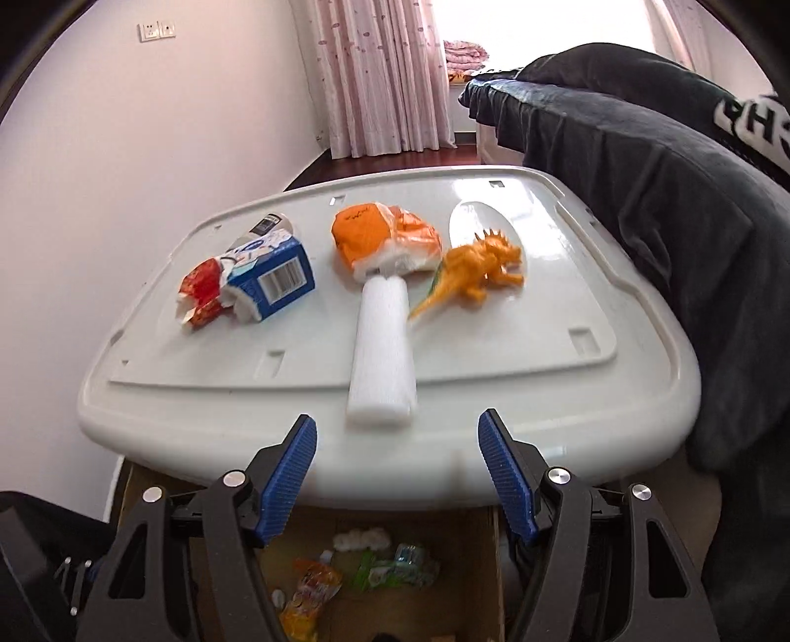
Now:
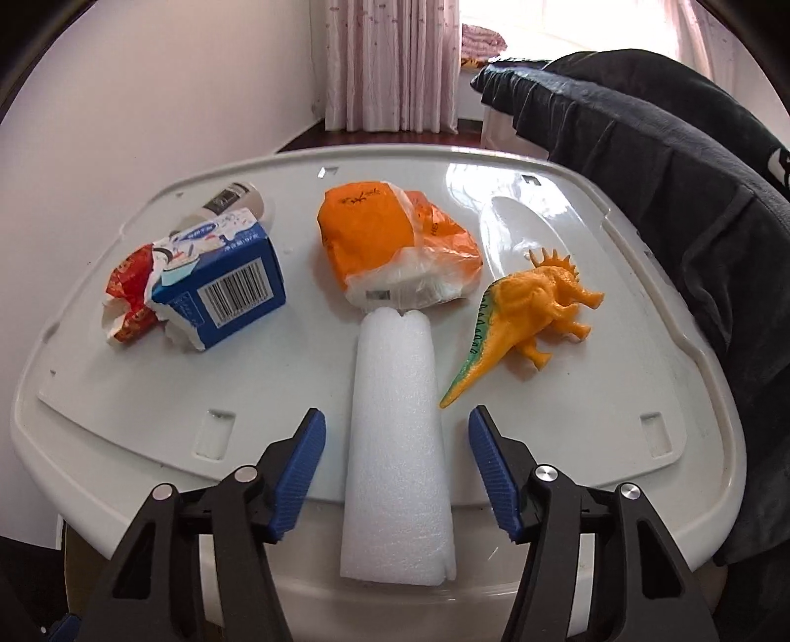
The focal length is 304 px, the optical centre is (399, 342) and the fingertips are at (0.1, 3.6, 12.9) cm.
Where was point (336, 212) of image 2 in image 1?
[343, 225]
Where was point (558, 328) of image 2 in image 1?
[497, 279]
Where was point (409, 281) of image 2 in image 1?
[390, 260]
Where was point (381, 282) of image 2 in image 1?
[374, 263]
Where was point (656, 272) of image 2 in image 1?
[598, 235]
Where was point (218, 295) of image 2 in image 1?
[271, 281]
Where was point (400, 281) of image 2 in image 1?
[385, 261]
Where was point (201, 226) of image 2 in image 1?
[252, 242]
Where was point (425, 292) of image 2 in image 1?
[401, 265]
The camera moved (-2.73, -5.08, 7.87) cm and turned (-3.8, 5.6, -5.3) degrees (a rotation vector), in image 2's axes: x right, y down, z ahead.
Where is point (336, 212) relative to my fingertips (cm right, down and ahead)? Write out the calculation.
In image 1: (343, 225)
Lens distortion: too large to triangulate
Depth by eye ≈ 16.3 cm
Right of the camera ≈ -3.6 cm
Down from the camera ≈ -7.6 cm
Offset = (right, down, depth) - fingertips = (-3.6, -7.6, 16.3) - (0.1, 3.6, 12.9) = (-3.7, -11.2, 3.4) cm
Between the fingers? no
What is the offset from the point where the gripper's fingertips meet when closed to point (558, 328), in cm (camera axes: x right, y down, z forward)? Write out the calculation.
In image 1: (497, 279)
Lens distortion: too large to triangulate
Depth by eye ≈ 14.6 cm
Right of the camera ≈ 8.5 cm
Down from the camera ≈ -0.8 cm
Offset = (right, down, depth) - fingertips = (8.5, -0.8, 14.6) - (0.1, 3.6, 12.9) = (8.4, -4.4, 1.7) cm
Between the fingers? no
